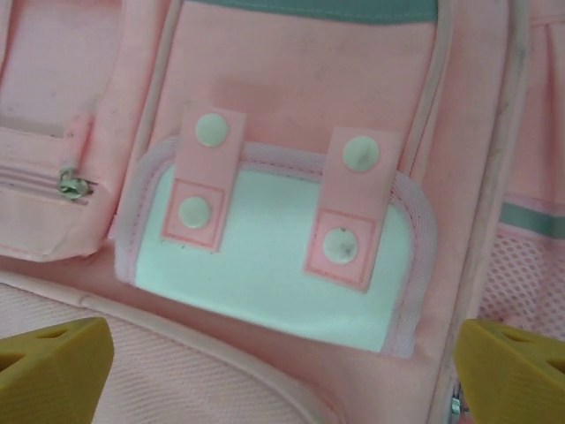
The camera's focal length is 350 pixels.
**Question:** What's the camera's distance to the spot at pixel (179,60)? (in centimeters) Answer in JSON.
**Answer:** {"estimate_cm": 15.7}

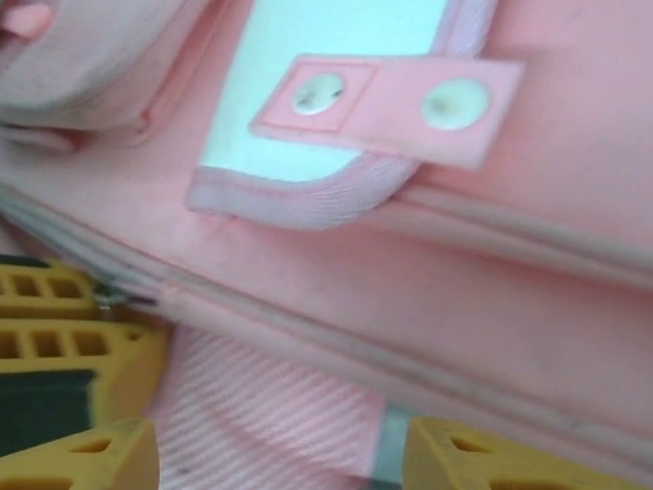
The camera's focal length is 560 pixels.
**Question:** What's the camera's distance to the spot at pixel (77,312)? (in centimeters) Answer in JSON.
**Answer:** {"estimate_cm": 16.0}

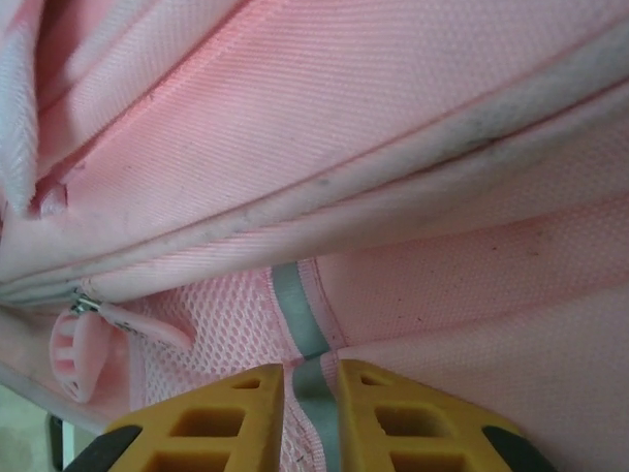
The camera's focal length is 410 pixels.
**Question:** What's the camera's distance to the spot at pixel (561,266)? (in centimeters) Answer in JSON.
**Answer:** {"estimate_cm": 6.5}

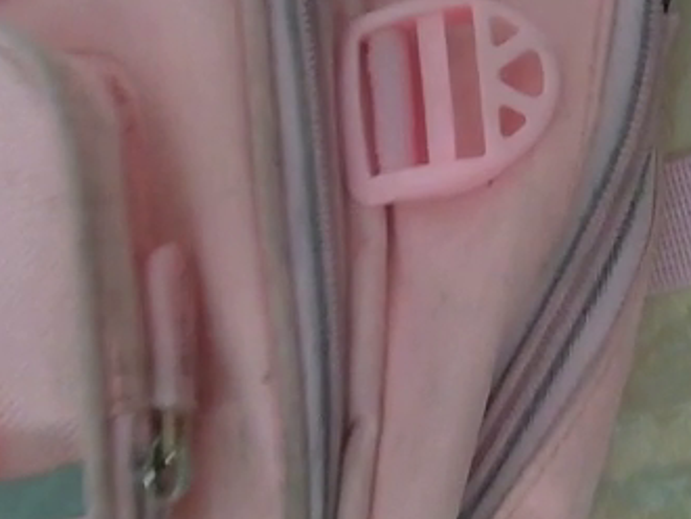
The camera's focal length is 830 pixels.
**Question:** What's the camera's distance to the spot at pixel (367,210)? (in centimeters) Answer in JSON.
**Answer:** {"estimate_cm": 15.0}

